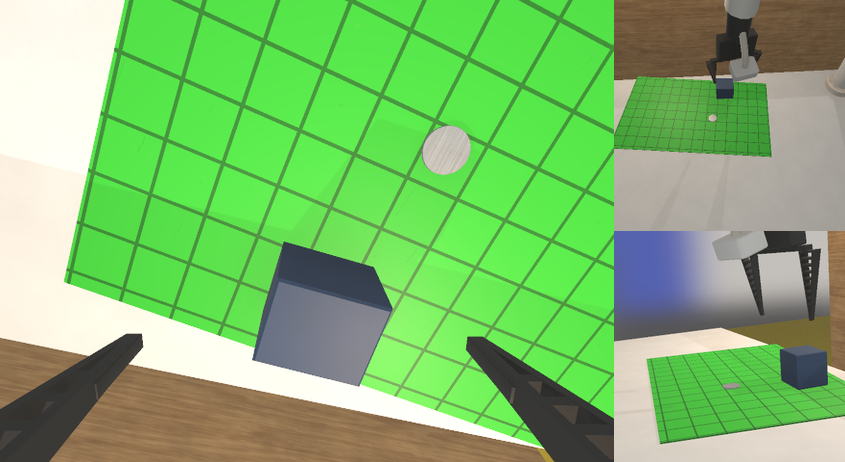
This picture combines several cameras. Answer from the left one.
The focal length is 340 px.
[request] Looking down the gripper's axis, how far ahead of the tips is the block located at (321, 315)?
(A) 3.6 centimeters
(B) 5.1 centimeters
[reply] (B) 5.1 centimeters
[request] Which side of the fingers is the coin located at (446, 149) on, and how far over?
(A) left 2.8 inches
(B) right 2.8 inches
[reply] (B) right 2.8 inches
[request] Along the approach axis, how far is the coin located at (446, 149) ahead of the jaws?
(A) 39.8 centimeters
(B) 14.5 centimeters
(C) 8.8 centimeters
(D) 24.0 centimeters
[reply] (C) 8.8 centimeters
